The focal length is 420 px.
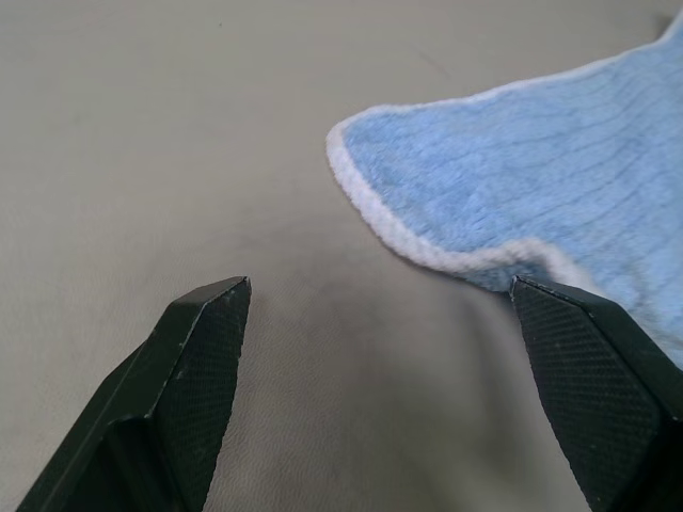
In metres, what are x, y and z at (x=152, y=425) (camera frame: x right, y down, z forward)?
(-0.026, 0.023, 0.058)

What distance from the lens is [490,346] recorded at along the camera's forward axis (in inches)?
4.85

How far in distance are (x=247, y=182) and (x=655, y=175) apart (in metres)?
0.166

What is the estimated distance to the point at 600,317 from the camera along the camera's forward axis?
0.072 metres

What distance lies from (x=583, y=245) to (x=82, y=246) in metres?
0.161

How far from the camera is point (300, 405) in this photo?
105 millimetres

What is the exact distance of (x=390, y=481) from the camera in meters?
0.099

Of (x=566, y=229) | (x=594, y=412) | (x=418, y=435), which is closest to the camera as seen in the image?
(x=594, y=412)

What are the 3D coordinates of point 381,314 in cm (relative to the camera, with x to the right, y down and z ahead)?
(1.2, 1.7, 12.6)

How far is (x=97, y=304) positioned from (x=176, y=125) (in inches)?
2.94

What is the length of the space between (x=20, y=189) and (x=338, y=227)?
100mm

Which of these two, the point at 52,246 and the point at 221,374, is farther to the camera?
the point at 52,246

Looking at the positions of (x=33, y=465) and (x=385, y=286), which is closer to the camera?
(x=33, y=465)

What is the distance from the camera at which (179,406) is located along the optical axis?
0.064 metres

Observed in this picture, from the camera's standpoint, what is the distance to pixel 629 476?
61 mm

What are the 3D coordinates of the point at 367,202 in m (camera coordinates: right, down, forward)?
(0.009, -0.019, 0.146)

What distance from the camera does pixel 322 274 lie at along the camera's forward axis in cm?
13.0

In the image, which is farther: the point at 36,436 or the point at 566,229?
the point at 566,229

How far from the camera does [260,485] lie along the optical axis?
0.306ft

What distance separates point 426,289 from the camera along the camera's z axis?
0.437 feet

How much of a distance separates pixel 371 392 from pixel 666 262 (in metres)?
0.120

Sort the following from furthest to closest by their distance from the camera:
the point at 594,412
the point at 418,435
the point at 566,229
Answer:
the point at 566,229 > the point at 418,435 > the point at 594,412

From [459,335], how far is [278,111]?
11.4 centimetres
